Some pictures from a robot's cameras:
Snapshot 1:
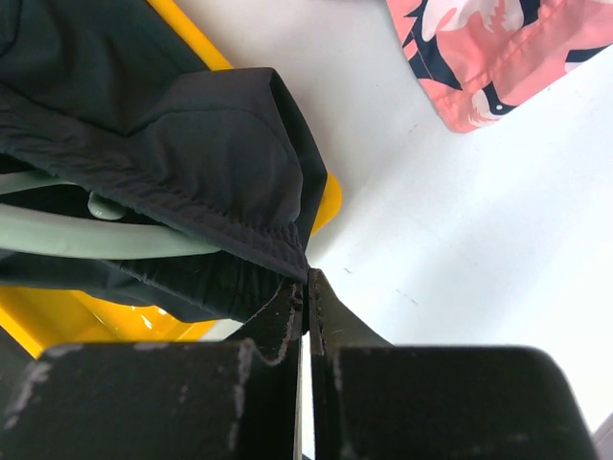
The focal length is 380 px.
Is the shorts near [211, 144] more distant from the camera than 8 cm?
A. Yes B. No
A
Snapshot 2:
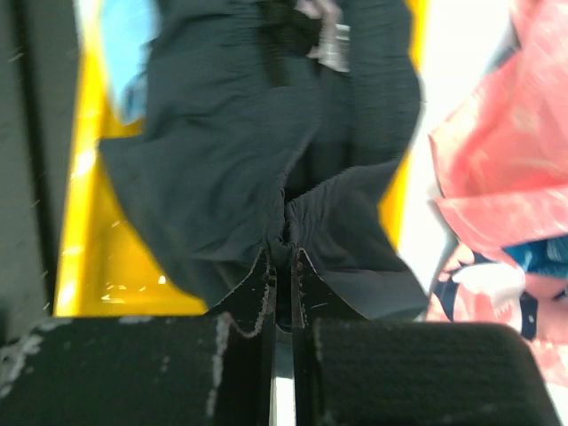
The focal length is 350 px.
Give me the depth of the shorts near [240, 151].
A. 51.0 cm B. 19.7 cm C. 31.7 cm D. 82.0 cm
B
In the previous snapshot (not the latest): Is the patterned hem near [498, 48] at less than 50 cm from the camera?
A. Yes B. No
A
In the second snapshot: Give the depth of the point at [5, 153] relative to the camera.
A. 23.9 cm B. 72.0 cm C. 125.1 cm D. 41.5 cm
A
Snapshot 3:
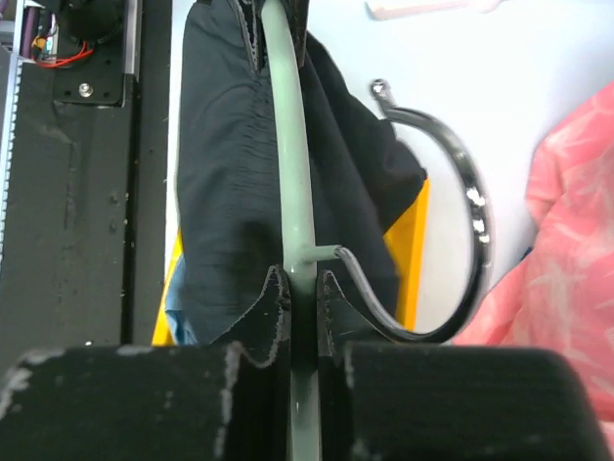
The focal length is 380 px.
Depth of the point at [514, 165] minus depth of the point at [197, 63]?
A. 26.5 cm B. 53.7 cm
A
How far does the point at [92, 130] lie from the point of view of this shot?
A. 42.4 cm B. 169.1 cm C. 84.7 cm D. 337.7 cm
A
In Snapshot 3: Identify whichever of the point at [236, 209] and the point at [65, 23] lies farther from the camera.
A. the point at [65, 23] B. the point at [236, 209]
A
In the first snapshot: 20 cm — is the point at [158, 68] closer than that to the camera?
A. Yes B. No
B
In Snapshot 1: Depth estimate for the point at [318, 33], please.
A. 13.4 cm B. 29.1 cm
B
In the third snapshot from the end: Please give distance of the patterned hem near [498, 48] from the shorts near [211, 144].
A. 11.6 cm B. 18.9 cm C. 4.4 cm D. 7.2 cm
B
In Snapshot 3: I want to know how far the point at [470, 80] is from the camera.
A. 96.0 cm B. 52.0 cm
B
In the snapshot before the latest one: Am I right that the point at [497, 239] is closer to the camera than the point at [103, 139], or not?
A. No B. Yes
A
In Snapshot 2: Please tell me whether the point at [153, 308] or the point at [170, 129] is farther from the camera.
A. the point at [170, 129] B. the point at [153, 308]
B
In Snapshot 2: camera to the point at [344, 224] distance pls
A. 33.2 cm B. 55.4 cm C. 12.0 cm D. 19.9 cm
D
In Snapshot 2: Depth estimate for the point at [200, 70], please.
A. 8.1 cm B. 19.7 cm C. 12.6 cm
B
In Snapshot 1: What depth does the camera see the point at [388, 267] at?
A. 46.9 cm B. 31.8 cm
B
